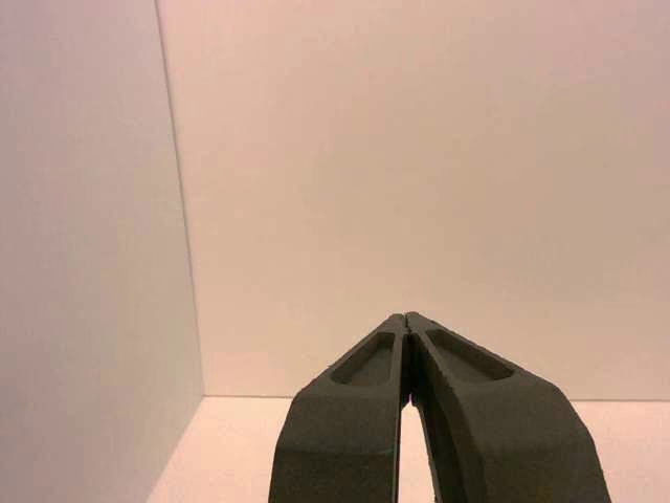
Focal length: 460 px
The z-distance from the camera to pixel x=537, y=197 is 54 cm.
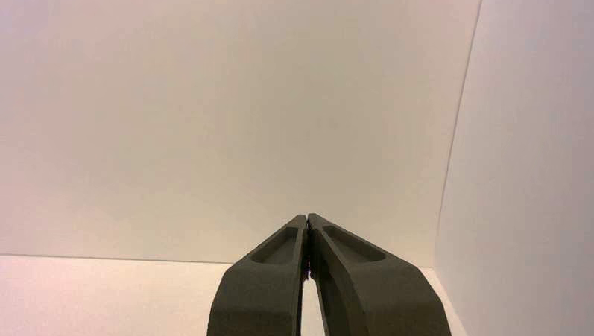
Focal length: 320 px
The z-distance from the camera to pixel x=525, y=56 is 40 cm.
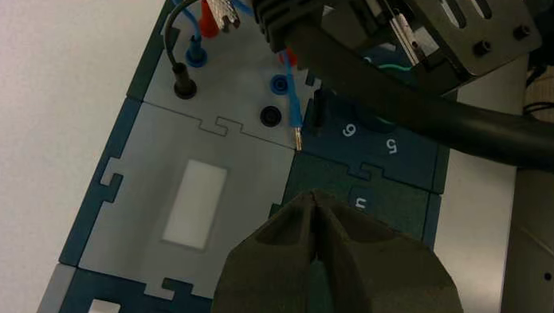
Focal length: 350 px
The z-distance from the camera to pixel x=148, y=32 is 30 cm.
